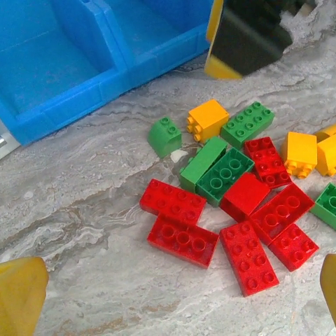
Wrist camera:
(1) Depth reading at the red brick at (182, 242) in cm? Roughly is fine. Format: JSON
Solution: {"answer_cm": 27}
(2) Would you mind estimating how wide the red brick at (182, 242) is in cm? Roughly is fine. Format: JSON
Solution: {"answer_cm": 3}
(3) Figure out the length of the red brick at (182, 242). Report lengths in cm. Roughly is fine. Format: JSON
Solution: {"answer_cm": 6}
